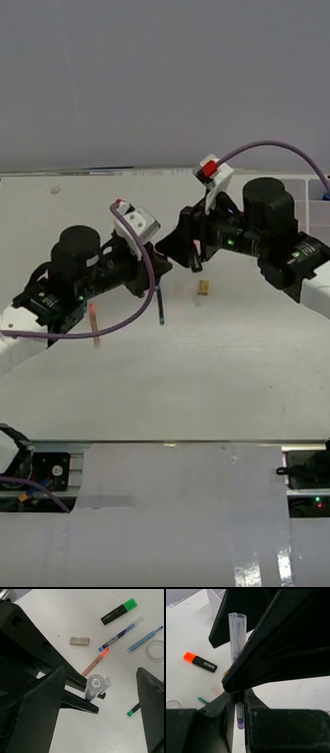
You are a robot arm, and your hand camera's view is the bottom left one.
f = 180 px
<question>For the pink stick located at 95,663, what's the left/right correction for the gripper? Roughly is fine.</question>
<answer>left: 3 centimetres</answer>
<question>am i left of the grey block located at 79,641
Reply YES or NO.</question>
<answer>NO</answer>
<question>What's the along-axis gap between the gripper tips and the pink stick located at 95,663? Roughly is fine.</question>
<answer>around 18 centimetres</answer>
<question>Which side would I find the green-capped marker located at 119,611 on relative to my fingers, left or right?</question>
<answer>right</answer>
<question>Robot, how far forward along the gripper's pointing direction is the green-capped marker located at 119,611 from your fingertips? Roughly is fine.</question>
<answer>around 31 centimetres</answer>
